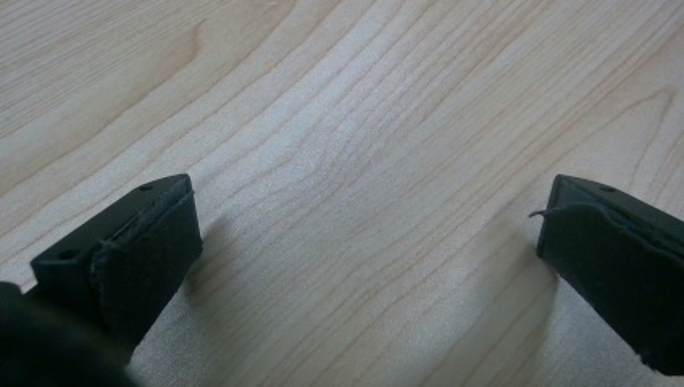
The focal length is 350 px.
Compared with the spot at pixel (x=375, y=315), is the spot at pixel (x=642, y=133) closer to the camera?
Nope
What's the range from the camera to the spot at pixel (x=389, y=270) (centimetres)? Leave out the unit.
9.7
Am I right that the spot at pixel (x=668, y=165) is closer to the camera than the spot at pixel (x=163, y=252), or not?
Nope
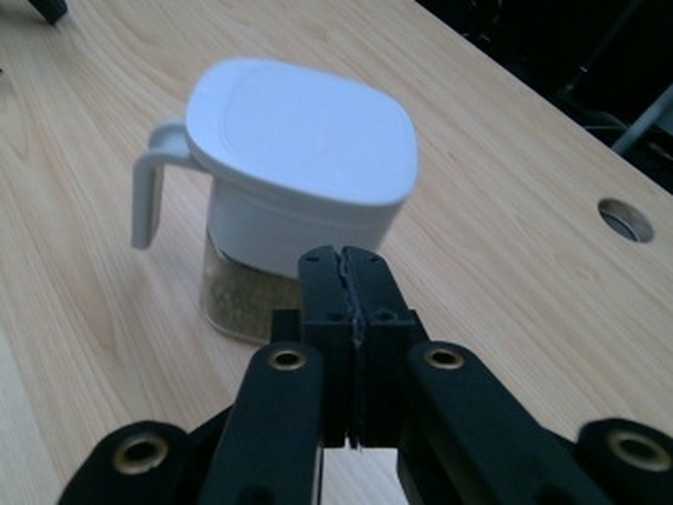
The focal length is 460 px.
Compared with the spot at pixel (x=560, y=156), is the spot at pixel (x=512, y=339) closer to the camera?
Yep
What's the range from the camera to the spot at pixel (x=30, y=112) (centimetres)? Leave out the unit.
28.7
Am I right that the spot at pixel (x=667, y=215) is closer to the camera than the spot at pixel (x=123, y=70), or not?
Nope
